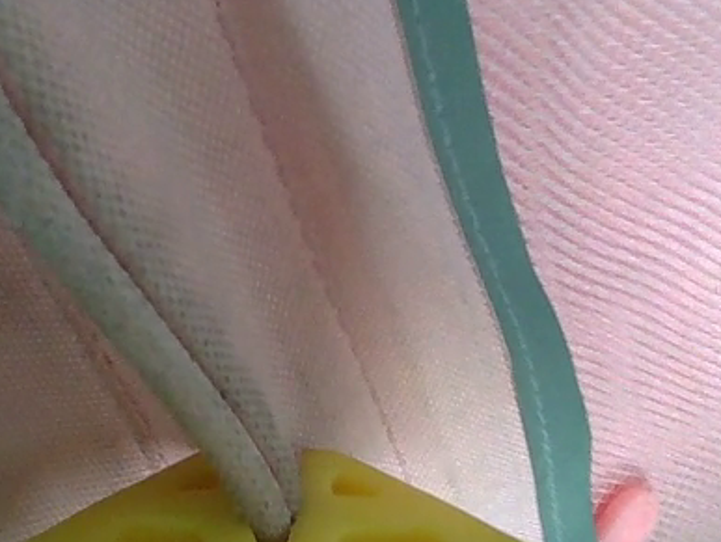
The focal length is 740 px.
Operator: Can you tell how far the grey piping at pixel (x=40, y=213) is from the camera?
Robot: 6.4 centimetres
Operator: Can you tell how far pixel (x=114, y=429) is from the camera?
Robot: 9.2 centimetres
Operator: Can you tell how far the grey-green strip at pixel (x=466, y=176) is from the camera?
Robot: 10.2 centimetres
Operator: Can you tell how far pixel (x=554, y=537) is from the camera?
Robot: 13.3 centimetres
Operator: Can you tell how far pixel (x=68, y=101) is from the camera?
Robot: 6.3 centimetres
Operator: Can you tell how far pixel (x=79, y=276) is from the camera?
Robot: 6.6 centimetres
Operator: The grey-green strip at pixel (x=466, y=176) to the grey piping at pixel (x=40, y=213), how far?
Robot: 5.8 centimetres
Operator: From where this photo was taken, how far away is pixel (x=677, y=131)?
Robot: 11.5 centimetres
